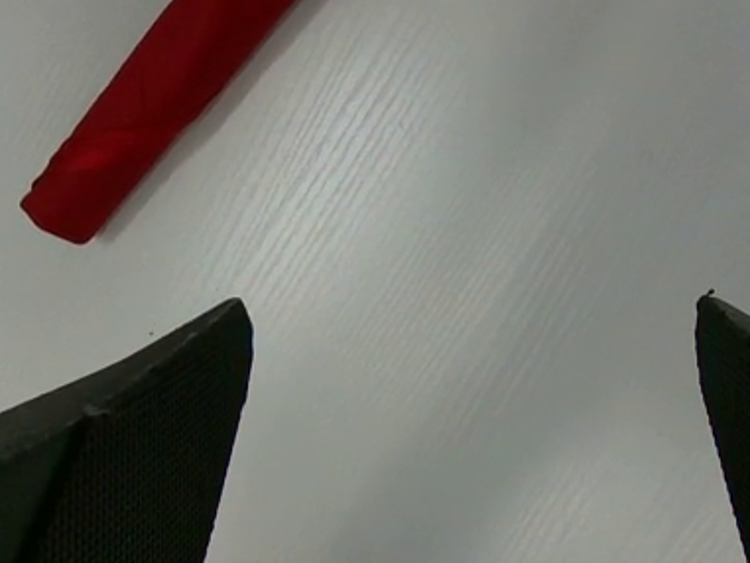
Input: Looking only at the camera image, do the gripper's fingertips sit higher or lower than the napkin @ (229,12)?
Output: lower
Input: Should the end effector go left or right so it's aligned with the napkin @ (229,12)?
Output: left
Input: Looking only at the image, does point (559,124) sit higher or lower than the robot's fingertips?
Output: higher
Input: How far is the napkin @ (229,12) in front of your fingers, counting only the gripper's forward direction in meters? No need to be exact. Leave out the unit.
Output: 0.20
